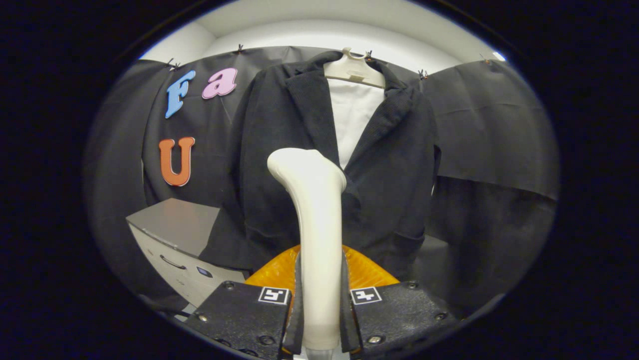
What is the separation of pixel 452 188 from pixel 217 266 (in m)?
0.992

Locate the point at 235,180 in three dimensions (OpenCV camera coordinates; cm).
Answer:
(-16.6, -0.3, 27.0)

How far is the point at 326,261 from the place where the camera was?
98 millimetres

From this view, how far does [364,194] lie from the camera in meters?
0.248

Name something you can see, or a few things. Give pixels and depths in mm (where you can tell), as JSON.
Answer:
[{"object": "white shirt", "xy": [352, 120], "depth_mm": 253}, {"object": "pale hanger", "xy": [355, 72]}, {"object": "dark jacket", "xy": [389, 165], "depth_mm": 254}, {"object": "garment steamer", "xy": [314, 225], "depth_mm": 111}, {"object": "grey cabinet", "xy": [174, 230]}, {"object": "ribbed orange dome", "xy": [367, 273], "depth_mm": 88}]

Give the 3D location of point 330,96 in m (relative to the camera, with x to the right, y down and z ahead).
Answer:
(0.012, -0.174, 0.245)

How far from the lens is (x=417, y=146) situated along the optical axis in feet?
0.856

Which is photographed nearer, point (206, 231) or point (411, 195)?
point (411, 195)

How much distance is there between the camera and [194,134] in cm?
57.5

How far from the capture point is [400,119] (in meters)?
0.245

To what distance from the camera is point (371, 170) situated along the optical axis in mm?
250

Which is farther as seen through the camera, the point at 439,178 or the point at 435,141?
the point at 439,178

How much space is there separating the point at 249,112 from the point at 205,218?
408 millimetres

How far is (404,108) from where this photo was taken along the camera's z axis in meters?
0.243

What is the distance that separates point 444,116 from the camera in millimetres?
591

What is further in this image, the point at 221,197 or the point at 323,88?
the point at 221,197

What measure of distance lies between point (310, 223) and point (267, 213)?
13.2 centimetres

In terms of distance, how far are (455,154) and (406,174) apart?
56.9cm
